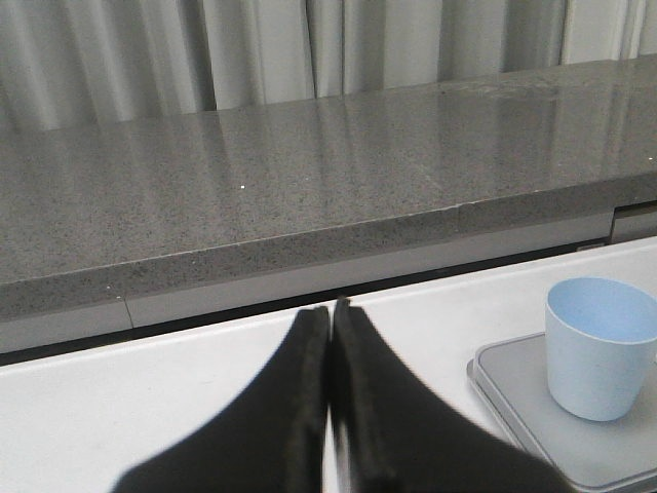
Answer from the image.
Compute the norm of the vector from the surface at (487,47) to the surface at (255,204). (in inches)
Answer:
approx. 32.6 in
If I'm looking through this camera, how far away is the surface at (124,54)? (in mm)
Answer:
approx. 1003 mm
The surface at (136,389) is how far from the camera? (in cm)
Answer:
approx. 48.2 cm
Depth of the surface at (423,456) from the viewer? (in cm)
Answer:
approx. 6.2 cm
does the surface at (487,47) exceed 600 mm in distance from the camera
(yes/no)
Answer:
yes
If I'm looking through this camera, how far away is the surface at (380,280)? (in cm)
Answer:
approx. 60.1 cm
